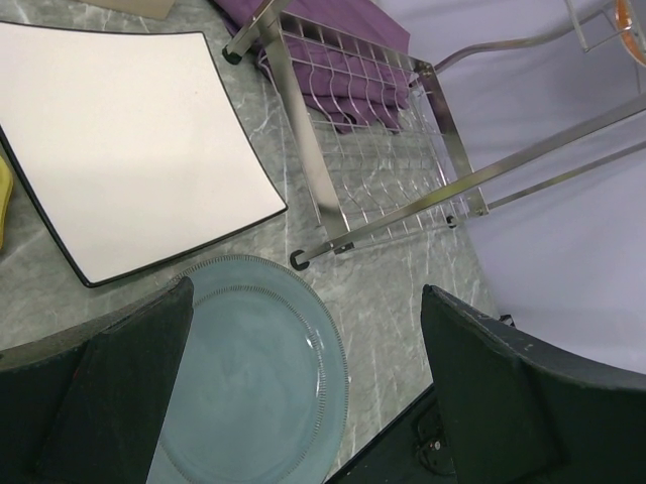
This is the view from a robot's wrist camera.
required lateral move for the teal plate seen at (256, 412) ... left
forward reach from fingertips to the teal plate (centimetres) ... 2.3
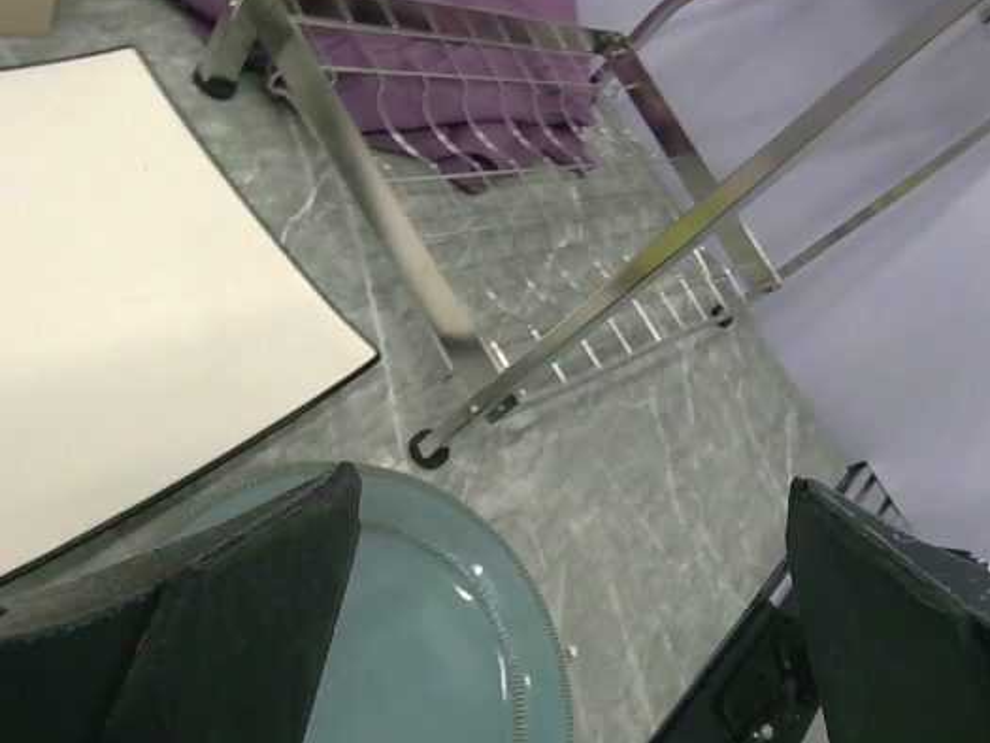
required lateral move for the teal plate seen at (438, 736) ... left
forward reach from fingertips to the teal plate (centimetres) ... 1.8
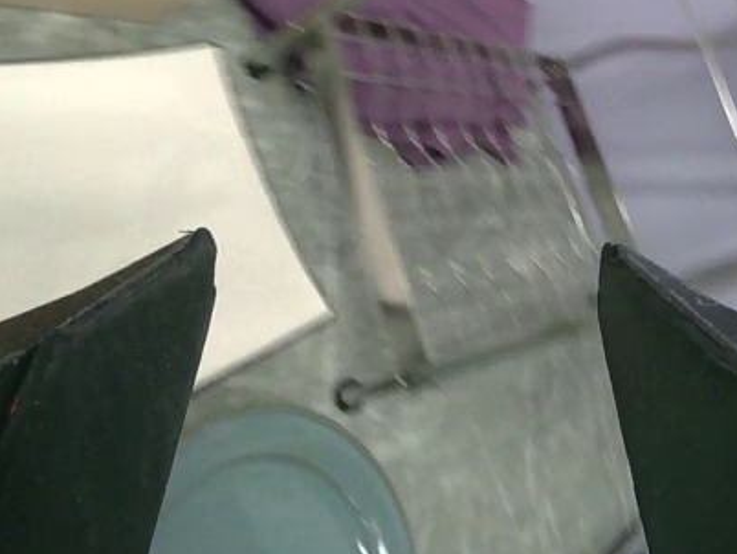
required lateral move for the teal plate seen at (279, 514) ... left
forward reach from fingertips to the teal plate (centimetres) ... 2.8
